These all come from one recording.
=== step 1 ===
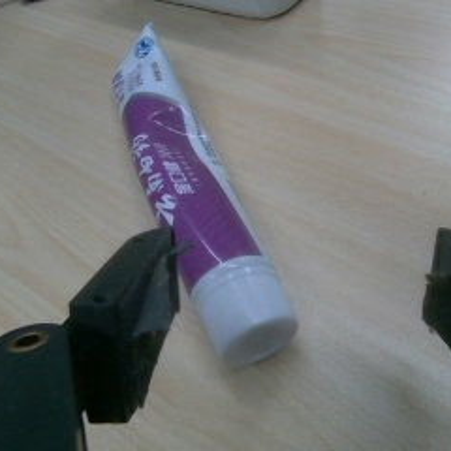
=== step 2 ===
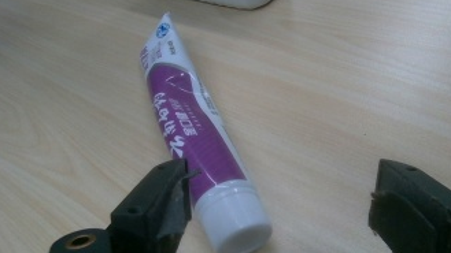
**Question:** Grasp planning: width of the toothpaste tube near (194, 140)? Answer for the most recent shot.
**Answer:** Roughly 1.2 inches.

